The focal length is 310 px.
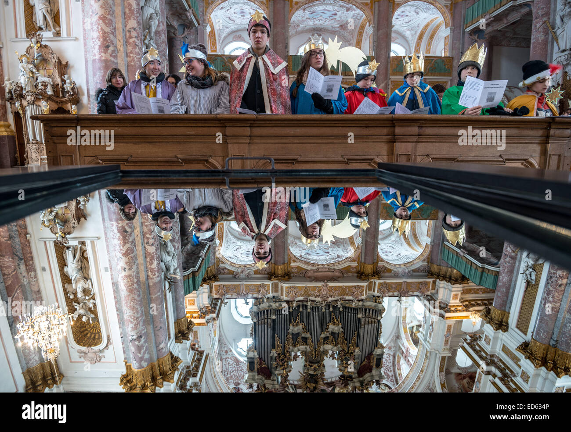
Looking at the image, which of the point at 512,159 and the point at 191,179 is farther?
the point at 512,159

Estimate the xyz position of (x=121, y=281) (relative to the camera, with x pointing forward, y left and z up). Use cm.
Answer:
(132, 70, -28)

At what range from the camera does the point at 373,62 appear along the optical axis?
4.42 metres

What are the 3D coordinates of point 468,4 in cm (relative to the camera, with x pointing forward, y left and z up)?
(966, -577, 668)

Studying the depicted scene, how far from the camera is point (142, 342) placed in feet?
3.83

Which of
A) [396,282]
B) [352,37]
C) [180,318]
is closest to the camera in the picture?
[396,282]

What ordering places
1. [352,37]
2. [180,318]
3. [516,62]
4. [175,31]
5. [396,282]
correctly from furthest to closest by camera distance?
[352,37] → [516,62] → [175,31] → [180,318] → [396,282]

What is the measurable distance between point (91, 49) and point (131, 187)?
12.1 feet

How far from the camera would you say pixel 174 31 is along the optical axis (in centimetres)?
823

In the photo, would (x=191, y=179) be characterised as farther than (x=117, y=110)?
No

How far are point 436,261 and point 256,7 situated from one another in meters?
12.1

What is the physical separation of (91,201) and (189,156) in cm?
208

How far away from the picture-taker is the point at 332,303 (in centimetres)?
107

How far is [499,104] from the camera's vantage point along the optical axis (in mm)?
3678

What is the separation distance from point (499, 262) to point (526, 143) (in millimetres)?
3211

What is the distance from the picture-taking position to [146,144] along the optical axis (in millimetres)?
3131

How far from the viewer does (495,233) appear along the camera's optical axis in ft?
1.77

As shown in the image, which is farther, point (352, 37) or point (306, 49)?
point (352, 37)

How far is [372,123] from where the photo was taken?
10.7 feet

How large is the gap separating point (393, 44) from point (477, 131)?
1382cm

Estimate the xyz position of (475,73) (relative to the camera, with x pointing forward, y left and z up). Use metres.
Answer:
(3.89, -2.40, 1.81)

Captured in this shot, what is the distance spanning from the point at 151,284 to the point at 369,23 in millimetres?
11452

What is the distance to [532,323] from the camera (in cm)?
116
